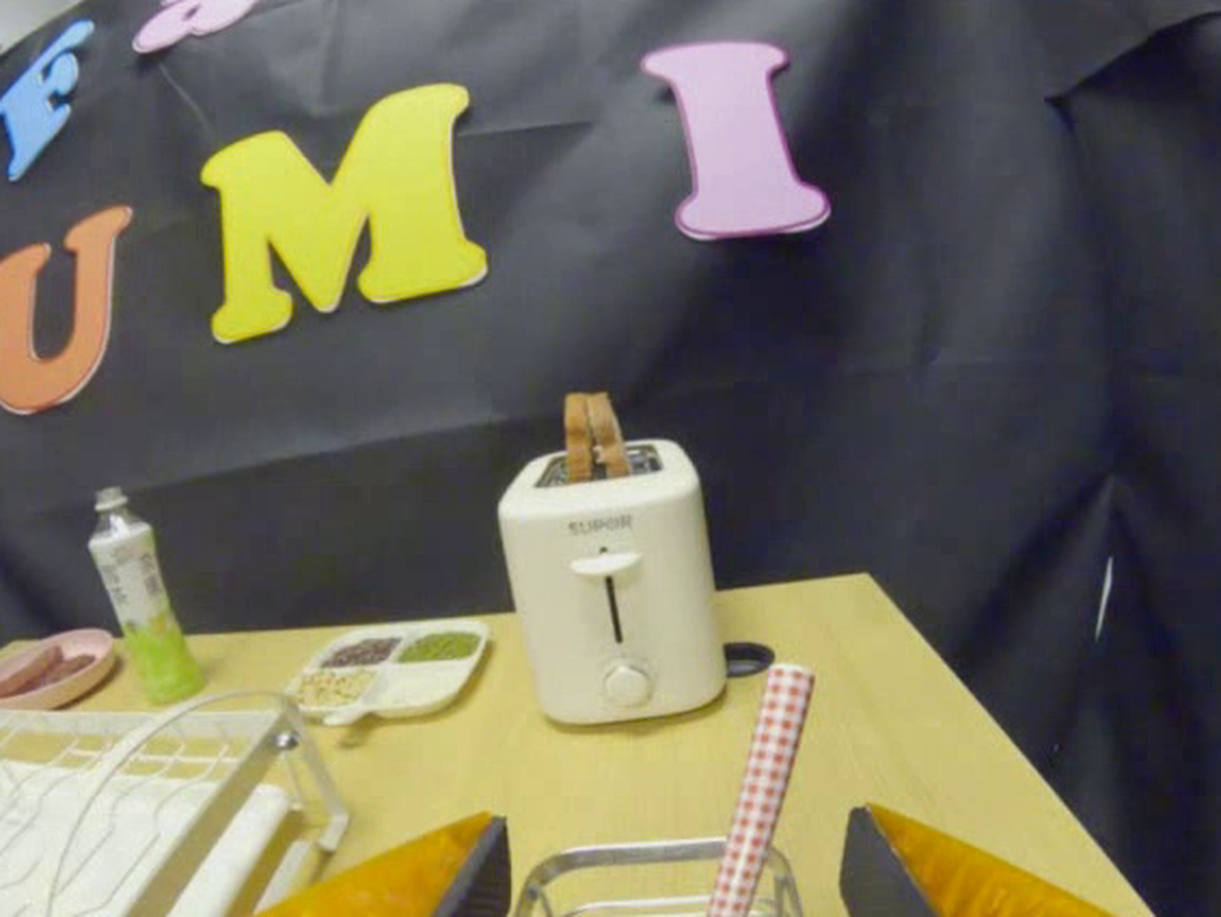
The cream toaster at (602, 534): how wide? 11.4 centimeters
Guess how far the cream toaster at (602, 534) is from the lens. 37.8 centimeters
